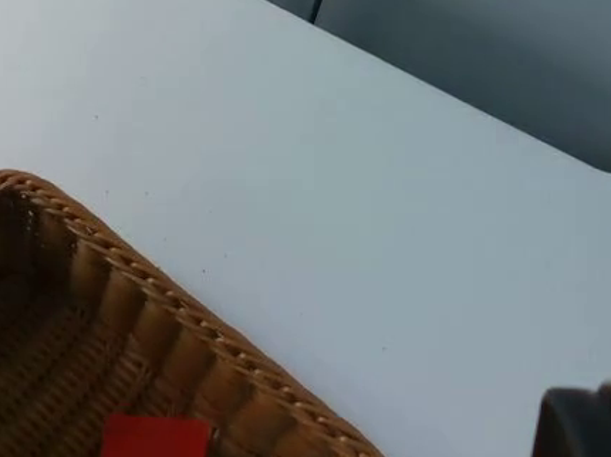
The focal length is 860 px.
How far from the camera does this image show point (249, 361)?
0.408m

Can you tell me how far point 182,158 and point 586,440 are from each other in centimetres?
44.1

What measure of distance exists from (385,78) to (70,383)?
28.1cm

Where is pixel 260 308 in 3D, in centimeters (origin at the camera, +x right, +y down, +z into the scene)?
(-2.6, 4.7, 50.5)

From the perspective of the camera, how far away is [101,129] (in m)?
0.520

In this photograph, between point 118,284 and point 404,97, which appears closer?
point 118,284

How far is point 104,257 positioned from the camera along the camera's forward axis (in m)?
0.412

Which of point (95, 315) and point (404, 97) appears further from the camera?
point (404, 97)

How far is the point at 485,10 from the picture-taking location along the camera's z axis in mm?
597

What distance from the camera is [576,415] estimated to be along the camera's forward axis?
0.110 meters

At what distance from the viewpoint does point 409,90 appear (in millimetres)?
576

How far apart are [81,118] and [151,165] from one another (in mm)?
51

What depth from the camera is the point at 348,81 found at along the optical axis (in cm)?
56.8

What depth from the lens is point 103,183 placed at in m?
0.509

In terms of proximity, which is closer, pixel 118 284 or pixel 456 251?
pixel 118 284

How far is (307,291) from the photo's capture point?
1.689 feet

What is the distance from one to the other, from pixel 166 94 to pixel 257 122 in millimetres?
60

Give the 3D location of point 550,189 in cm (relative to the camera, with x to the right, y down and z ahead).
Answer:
(15.9, -2.6, 57.2)

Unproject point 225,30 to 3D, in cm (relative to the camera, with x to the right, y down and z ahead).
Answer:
(-5.2, -13.0, 56.2)

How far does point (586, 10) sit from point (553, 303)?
18.7cm

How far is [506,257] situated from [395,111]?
0.385ft
